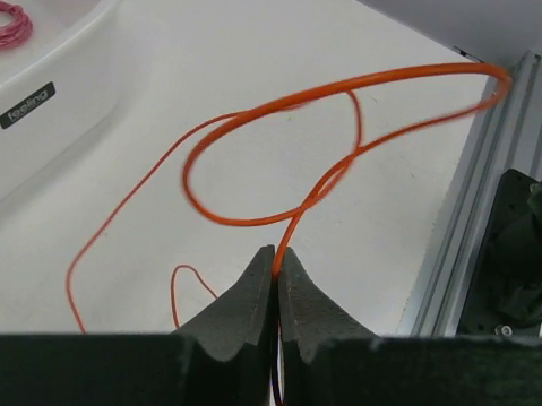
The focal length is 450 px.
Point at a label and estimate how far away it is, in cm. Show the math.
Position in the image: (46, 92)
Endpoints: (0, 124), (54, 87)
Apparent size = √((54 − 0)² + (124 − 87)²) = 65 px
Actual size ≈ 4.4 cm
Distance from the camera = focal length × actual size ÷ apparent size = 450 × 4.4 ÷ 65 = 30.5 cm
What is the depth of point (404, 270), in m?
0.413
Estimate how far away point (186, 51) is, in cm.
47.7
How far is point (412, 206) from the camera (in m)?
0.446
